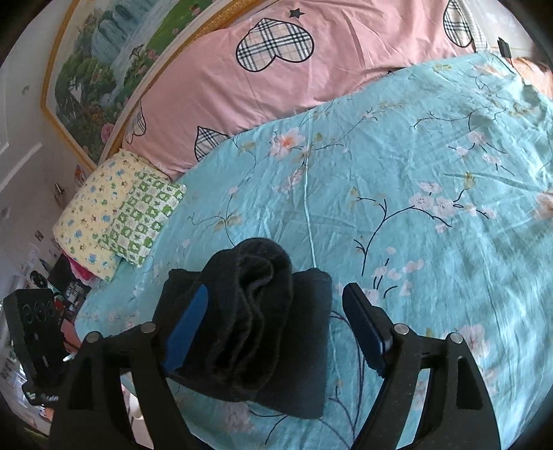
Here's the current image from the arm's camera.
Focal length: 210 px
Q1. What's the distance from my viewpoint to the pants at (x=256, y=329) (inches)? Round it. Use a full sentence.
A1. Along the camera's viewing axis, the pants at (x=256, y=329) is 5 in out.

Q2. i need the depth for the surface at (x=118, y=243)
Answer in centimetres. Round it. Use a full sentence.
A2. Measured from the camera, the surface at (x=118, y=243) is 60 cm away.

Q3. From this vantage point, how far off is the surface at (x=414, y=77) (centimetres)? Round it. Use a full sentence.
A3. The surface at (x=414, y=77) lies at roughly 32 cm from the camera.

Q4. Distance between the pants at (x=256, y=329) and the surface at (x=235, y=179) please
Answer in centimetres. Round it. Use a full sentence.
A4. distance from the pants at (x=256, y=329) to the surface at (x=235, y=179) is roughly 46 cm

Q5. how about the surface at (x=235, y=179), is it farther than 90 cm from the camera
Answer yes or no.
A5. no

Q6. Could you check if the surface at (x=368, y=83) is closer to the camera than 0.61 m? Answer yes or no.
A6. yes

